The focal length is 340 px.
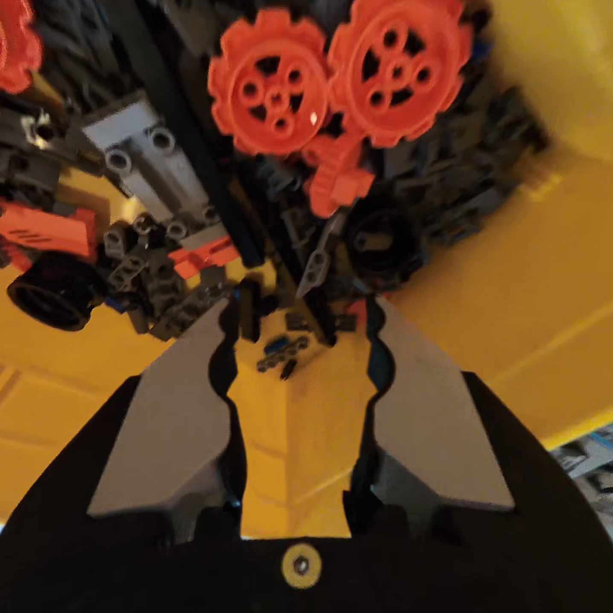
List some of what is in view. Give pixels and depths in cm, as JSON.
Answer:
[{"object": "small grey-blue beam", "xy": [281, 349], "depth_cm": 20.2}, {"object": "yellow bin", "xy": [31, 405], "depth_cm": 13.5}, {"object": "light grey beam", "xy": [150, 166], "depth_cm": 12.6}, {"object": "black tyre", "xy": [53, 294], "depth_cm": 13.7}]

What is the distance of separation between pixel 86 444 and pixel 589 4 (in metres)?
0.141

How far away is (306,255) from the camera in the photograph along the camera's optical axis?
0.488 ft

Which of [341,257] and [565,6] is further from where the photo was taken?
[341,257]

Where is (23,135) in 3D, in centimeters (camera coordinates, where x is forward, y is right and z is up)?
(12.1, -9.6, 5.8)

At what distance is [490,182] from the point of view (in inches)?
5.51

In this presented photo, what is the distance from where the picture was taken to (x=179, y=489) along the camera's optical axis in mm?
62

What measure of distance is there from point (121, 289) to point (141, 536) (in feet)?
0.452

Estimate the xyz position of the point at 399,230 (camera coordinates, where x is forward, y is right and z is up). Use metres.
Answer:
(0.146, 0.040, 0.032)

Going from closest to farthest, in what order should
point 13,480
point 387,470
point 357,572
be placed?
point 357,572, point 387,470, point 13,480

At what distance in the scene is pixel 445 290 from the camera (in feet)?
0.496

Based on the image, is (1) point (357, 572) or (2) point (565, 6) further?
(2) point (565, 6)

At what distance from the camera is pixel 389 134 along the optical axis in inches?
4.40

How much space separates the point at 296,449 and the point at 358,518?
0.202 ft

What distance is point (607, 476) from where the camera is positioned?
187.5 centimetres

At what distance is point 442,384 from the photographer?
8.6cm

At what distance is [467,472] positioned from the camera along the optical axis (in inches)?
2.56

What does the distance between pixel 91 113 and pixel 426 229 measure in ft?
0.417
